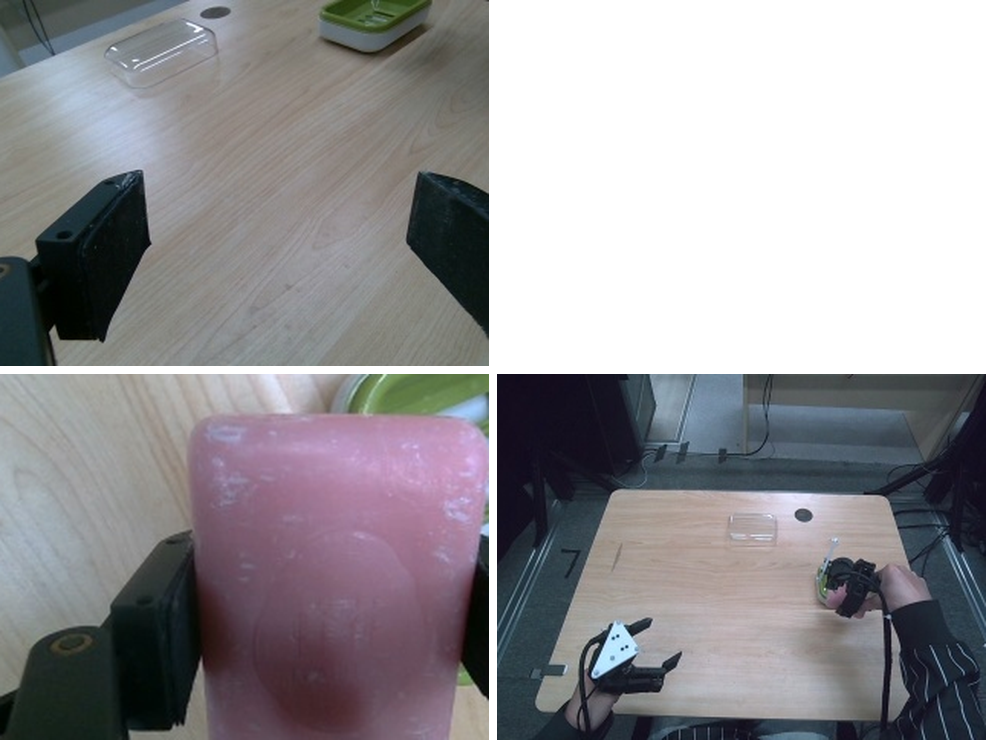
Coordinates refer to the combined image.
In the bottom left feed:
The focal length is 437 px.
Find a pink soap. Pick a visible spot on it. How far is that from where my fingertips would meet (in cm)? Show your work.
Where the fingertips would meet: at (334, 573), depth ≈ 11.2 cm
Pink soap: at (337, 557), depth ≈ 7.5 cm
Ahead = object depth - fingertip depth = 7.5 - 11.2 = -3.7 cm
Right of the fingertips ≈ -0.2 cm
Down from the fingertips ≈ -0.5 cm
Distance = sqrt(ahead^2 + right^2 + down^2) = sqrt((-3.7)^2 + (-0.2)^2 + (-0.5)^2) = 3.7 cm
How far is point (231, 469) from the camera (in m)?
0.07
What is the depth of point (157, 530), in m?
0.17
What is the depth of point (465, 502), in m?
0.07
